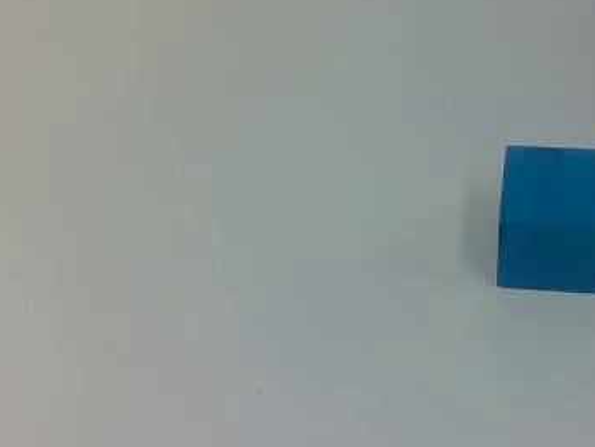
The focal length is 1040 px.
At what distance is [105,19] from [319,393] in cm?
31.7

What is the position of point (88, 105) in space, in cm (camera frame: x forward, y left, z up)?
(61.5, 11.9, 6.8)

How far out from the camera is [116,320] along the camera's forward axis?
50.6 cm

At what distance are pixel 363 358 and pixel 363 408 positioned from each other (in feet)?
0.088

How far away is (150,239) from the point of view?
539mm

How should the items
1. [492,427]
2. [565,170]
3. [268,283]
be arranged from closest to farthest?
[492,427]
[565,170]
[268,283]

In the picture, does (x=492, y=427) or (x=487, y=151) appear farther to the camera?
(x=487, y=151)

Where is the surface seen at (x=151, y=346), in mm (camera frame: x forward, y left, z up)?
(493, 68, -58)

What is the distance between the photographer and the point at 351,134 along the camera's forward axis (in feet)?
1.879

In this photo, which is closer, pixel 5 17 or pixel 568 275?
pixel 568 275

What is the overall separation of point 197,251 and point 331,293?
2.97 inches

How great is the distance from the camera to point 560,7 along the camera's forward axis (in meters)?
0.623

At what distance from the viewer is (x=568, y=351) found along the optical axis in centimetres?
46.0

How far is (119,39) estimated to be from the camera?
0.654m

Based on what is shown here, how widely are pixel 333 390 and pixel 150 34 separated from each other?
29.0cm

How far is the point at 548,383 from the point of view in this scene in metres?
0.450

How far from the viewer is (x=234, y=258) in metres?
0.523

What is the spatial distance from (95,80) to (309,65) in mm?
126

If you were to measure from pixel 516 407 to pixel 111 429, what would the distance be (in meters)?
0.178

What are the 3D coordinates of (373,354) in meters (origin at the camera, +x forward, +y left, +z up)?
(0.473, -0.035, -0.060)

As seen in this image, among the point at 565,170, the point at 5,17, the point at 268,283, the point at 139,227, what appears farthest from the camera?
the point at 5,17

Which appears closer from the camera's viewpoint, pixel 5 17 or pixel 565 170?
pixel 565 170

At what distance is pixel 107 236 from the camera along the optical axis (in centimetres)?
54.4
